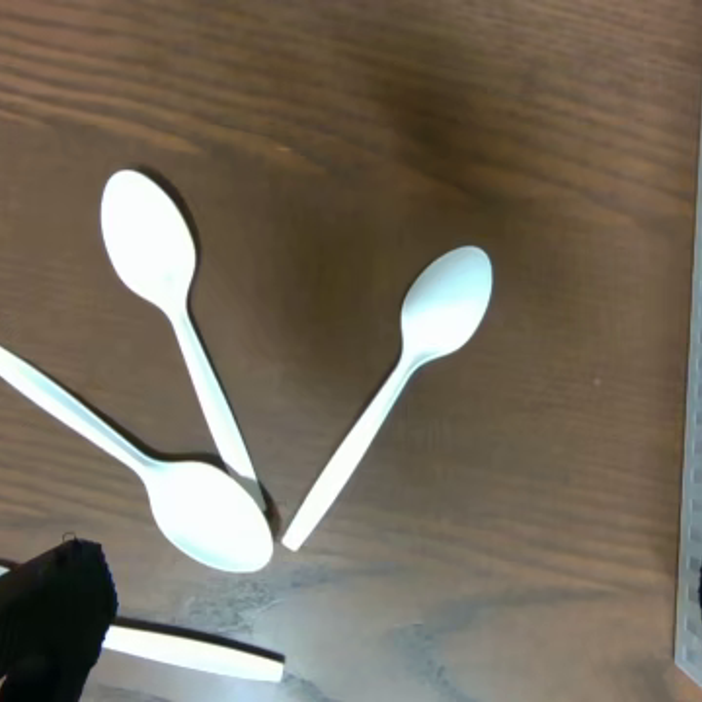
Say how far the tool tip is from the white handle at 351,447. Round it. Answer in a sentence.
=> Measured from the fingertips, the white handle at 351,447 is 20 centimetres away.
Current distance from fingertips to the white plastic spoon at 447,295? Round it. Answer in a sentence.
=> The straight-line distance between the gripper tips and the white plastic spoon at 447,295 is 22 centimetres.
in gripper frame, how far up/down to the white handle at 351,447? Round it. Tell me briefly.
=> Go 10 centimetres down.
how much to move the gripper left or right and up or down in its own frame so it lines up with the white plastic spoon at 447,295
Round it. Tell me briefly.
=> It's 2 centimetres to the right and 4 centimetres down.
